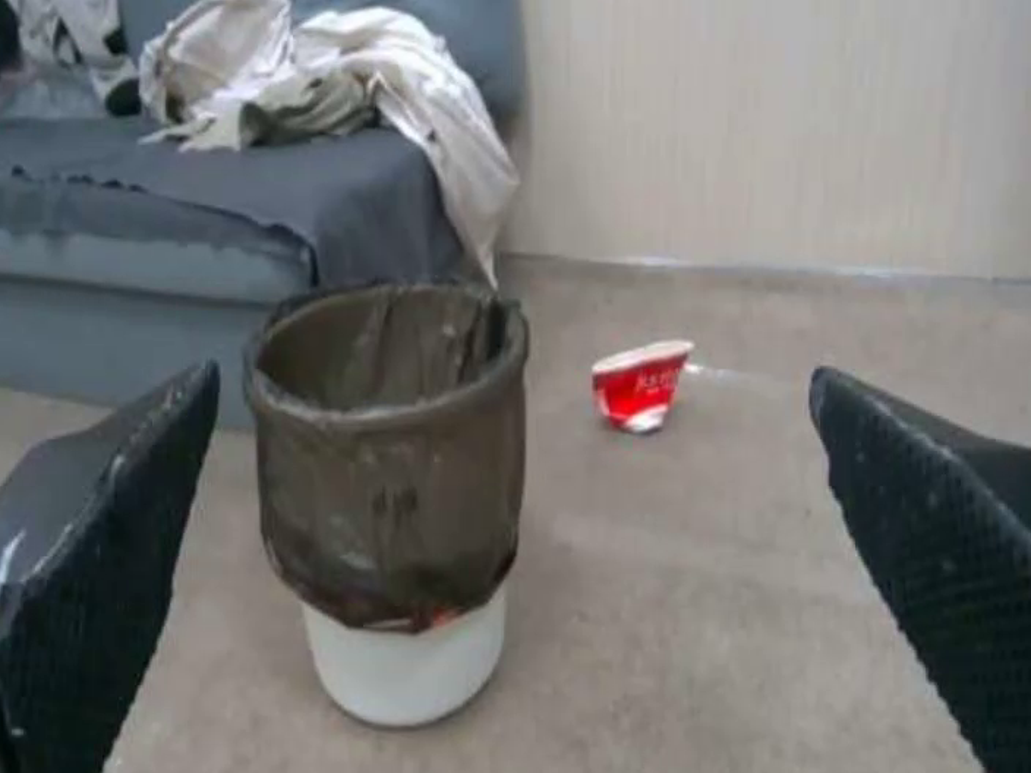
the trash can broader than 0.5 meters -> No.
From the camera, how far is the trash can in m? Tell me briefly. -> Close to 0.545 meters.
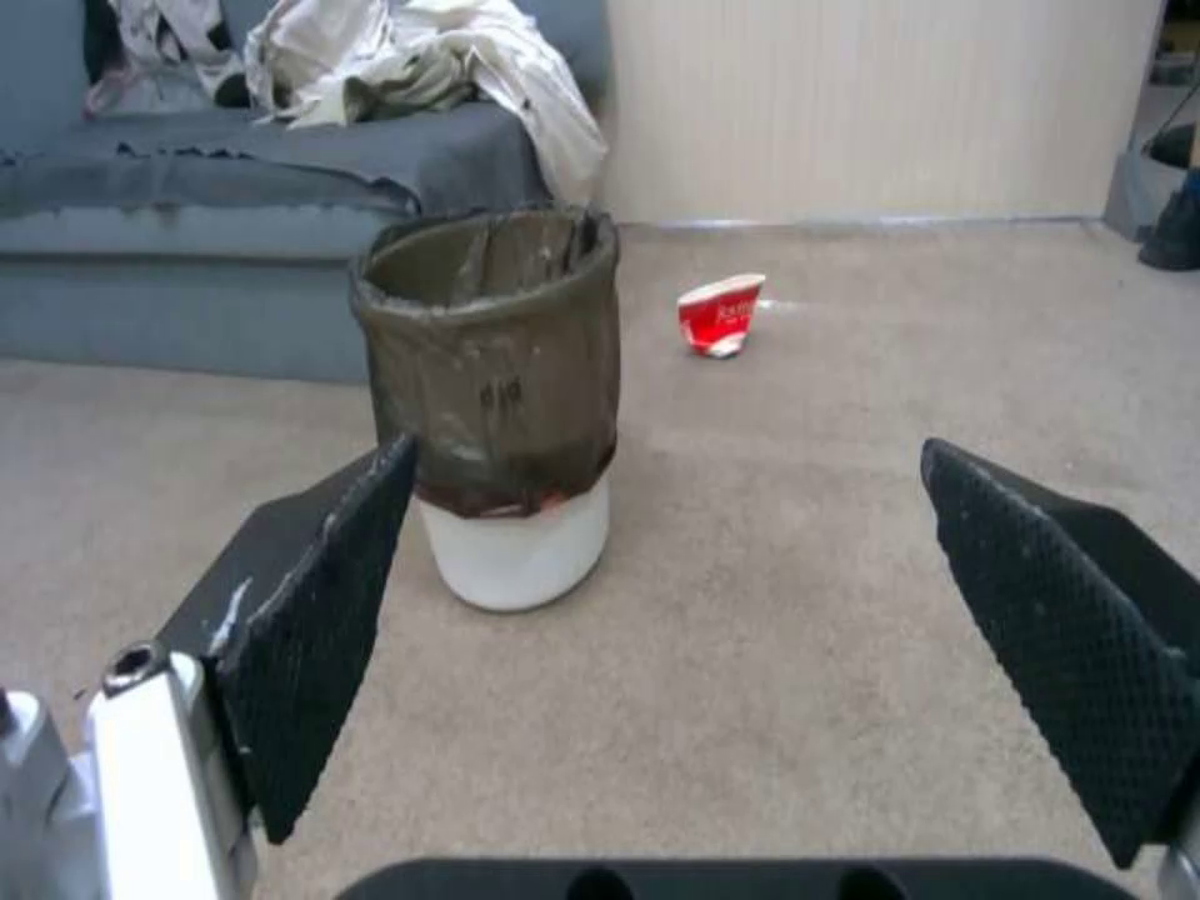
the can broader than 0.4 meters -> No.
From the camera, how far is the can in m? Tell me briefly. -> Close to 0.503 meters.
